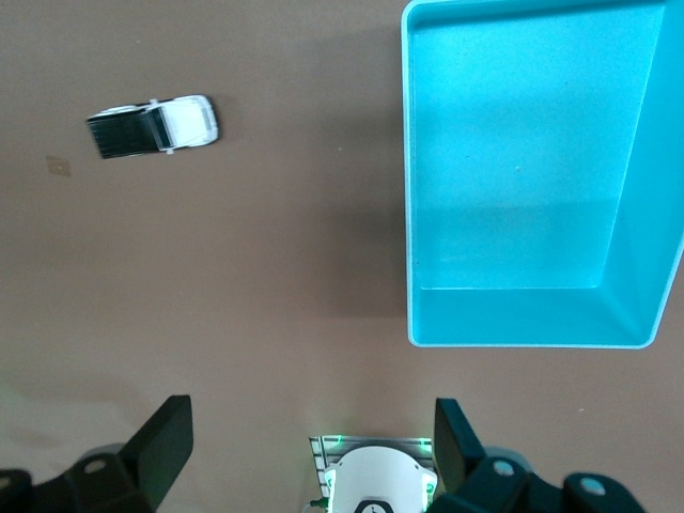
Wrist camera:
Operator: With col = int(2 * x / width), which index would the toy get, column 1 or column 0? Return JSON.
Robot: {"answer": "column 0"}
Operator: Facing the lens head-on, would the toy be off to your right or left? Return JSON.
Robot: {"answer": "right"}
